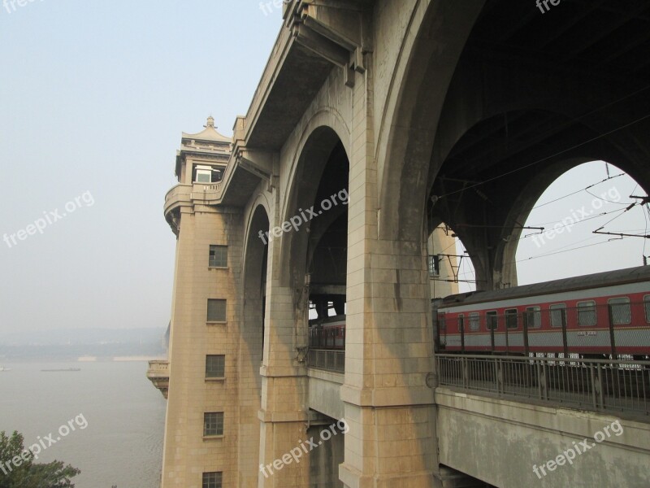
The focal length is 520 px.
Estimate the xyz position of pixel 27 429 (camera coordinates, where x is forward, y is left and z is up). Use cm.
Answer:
(7950, 4551, -2838)

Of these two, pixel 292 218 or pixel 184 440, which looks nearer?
pixel 292 218

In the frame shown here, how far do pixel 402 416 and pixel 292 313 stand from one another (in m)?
10.3

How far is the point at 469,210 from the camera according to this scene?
24328 mm

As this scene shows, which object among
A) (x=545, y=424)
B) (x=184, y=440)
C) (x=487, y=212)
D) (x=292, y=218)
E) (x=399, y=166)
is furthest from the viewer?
(x=184, y=440)

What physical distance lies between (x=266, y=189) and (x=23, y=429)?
251 ft

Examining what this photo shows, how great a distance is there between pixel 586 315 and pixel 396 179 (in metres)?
5.06

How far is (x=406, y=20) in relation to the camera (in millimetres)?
10758

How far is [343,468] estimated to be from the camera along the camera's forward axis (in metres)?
12.0

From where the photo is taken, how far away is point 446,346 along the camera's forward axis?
16422 millimetres

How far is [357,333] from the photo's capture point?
461 inches

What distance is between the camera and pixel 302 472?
20234mm

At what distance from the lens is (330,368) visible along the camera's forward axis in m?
18.1

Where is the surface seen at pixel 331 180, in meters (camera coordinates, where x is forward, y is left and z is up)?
(24.58, -0.33, 3.01)

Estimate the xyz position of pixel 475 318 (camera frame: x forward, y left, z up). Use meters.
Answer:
(15.45, -4.48, -2.21)

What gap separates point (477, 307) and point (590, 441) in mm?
8489

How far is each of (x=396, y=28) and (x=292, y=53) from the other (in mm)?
4054

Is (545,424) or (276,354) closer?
(545,424)

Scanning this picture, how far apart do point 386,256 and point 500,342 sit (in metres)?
4.52

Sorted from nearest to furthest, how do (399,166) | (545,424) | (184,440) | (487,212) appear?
1. (545,424)
2. (399,166)
3. (487,212)
4. (184,440)

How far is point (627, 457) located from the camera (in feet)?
21.5

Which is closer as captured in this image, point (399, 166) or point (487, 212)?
point (399, 166)

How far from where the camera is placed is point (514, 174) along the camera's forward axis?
73.2 ft
